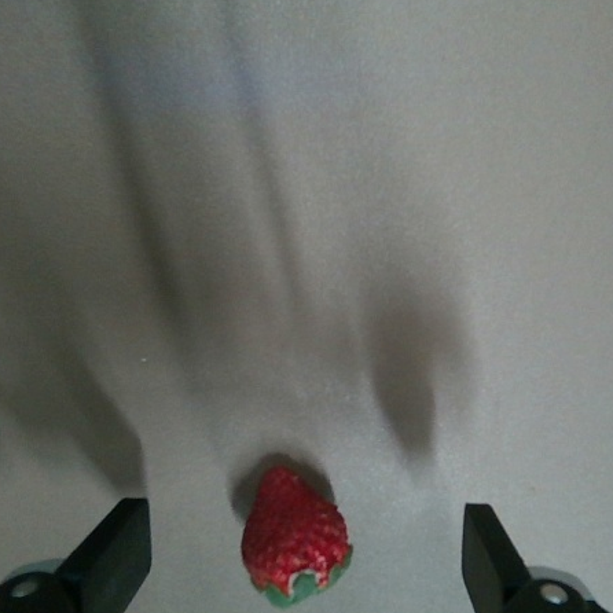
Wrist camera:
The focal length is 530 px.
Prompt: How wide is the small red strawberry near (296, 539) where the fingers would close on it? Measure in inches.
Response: roughly 1.2 in

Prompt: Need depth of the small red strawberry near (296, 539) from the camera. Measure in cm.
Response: roughly 14.1 cm

